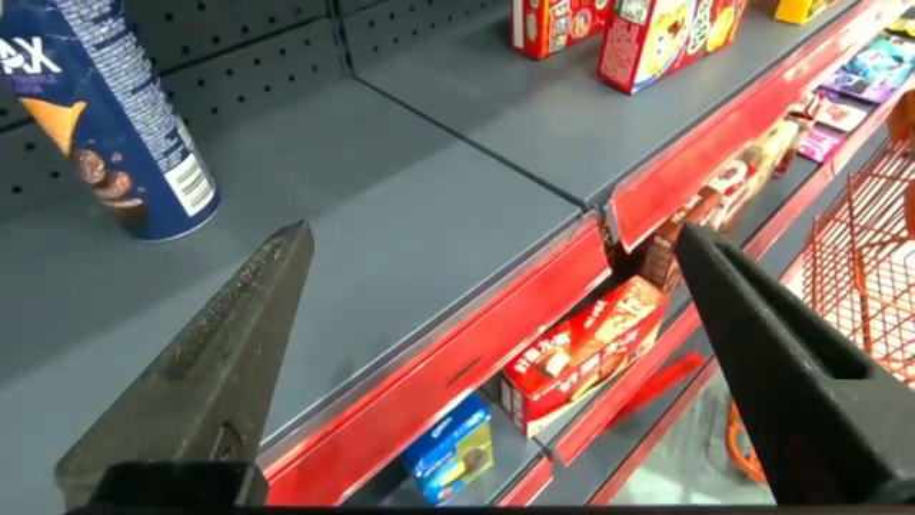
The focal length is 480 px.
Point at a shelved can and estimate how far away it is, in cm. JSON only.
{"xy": [122, 129], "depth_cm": 25.6}
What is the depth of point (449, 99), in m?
0.407
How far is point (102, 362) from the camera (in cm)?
24.8
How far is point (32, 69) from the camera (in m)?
0.226
